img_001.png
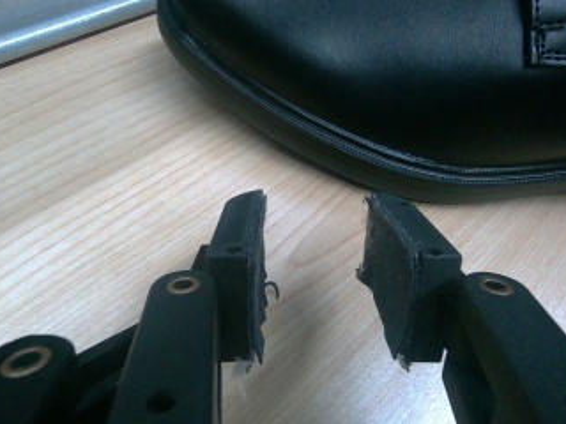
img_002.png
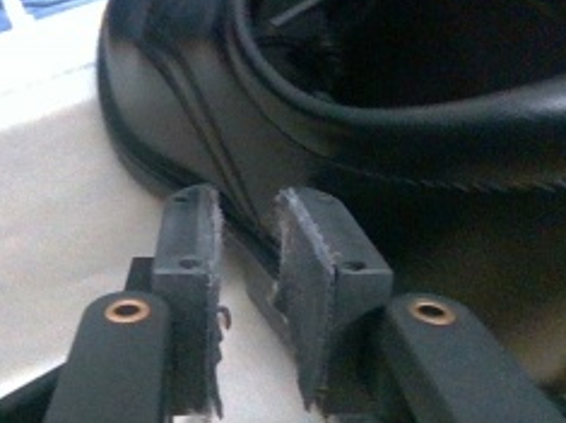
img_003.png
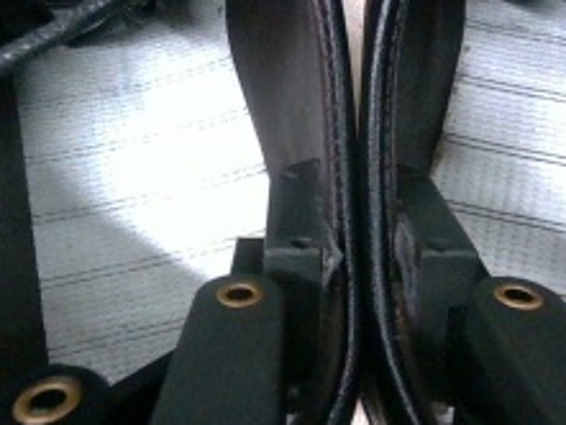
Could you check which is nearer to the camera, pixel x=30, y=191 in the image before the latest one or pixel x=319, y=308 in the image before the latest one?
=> The closer one is pixel x=319, y=308 in the image before the latest one.
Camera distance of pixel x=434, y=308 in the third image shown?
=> 0.078 metres.
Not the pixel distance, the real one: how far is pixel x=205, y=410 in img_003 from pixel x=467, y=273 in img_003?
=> Estimated: 0.040 metres.
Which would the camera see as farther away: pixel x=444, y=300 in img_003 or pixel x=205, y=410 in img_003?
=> Farther: pixel x=444, y=300 in img_003
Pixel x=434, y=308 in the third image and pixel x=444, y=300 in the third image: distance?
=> I'd say 0.002 metres.
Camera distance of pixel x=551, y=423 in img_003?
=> About 0.054 metres.
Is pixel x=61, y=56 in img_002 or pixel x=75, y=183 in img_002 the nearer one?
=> It's pixel x=75, y=183 in img_002.
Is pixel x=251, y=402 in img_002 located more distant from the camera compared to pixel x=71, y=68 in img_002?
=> No.
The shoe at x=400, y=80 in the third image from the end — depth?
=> 0.129 metres.
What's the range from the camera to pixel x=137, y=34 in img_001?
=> The camera is 0.196 metres from pixel x=137, y=34 in img_001.
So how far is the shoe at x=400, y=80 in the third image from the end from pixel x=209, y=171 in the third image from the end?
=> I get 0.079 metres.
